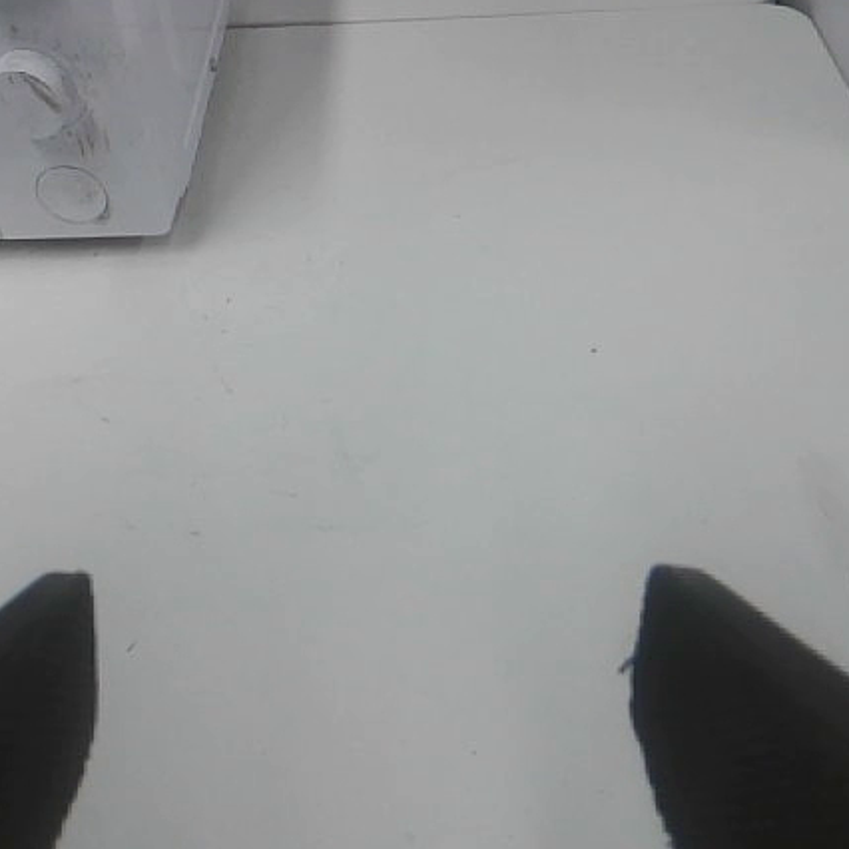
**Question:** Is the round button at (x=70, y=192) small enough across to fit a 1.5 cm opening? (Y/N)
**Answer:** N.

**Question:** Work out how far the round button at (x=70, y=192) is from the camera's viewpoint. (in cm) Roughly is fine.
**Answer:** 51

